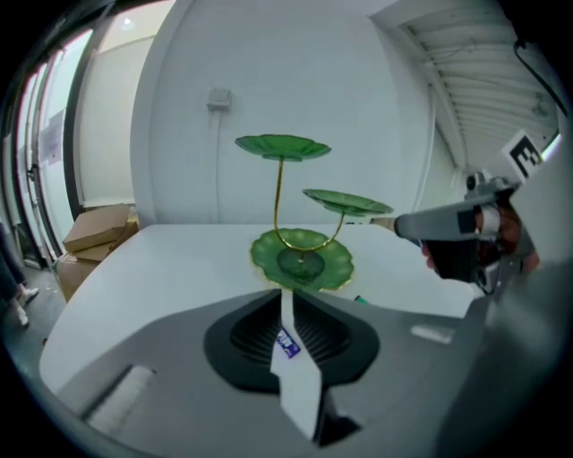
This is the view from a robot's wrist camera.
What's the depth of point (260, 181) in this frame in meters? Answer: The camera is separated from point (260, 181) by 0.569 metres.
the camera and point (294, 207) more than 0.5 metres apart? Yes or no? Answer: yes
Give me the range from the camera to point (368, 189). (in meters) Answer: The distance between the lens and point (368, 189) is 0.833 metres.
Which has the larger depth value, point (226, 288) or point (247, 187)? Answer: Of point (226, 288) and point (247, 187), the one farther from the camera is point (247, 187).
In this photo, does point (395, 176) lie less than 1.9 metres from the point the shot was taken from? Yes or no? Answer: yes
What's the depth to point (175, 191) in meters? Answer: In camera coordinates, point (175, 191) has a depth of 0.451 metres.
